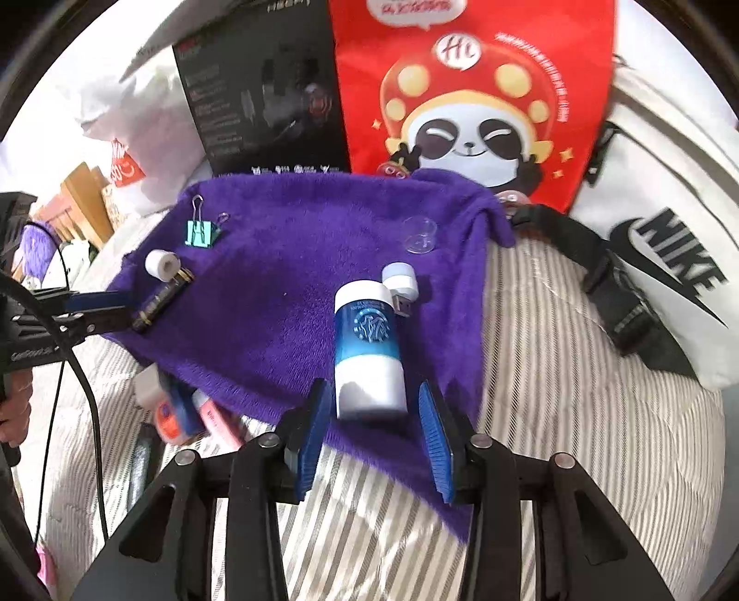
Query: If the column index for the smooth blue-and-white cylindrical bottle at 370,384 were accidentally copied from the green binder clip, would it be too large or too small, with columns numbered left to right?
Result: too small
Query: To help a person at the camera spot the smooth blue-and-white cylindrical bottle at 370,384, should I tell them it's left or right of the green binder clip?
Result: right
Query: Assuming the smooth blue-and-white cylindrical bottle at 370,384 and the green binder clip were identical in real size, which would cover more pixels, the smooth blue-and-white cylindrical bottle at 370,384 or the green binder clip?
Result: the smooth blue-and-white cylindrical bottle
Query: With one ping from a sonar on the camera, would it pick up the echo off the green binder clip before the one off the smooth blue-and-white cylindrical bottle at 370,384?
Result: no
